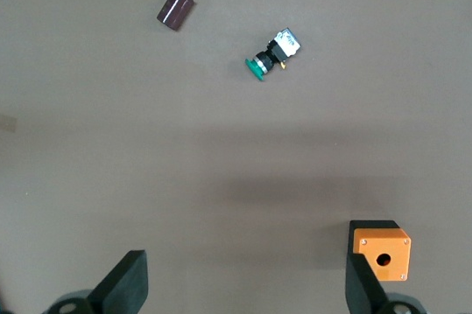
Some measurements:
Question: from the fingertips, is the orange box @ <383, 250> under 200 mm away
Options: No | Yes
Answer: No

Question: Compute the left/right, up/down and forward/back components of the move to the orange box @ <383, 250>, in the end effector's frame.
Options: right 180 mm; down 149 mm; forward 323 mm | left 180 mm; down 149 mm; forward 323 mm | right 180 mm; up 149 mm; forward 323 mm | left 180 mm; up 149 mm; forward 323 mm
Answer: right 180 mm; down 149 mm; forward 323 mm

